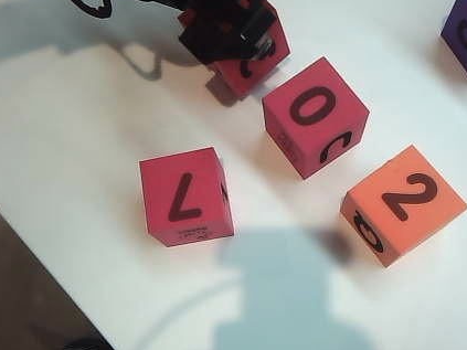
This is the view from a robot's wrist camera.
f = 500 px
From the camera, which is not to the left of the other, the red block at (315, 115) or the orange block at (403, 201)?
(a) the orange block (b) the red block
(a) the orange block
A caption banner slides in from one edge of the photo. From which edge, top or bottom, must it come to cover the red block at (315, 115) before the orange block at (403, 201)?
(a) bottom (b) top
(b) top
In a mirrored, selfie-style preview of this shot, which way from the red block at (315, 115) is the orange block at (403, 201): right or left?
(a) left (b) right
(a) left
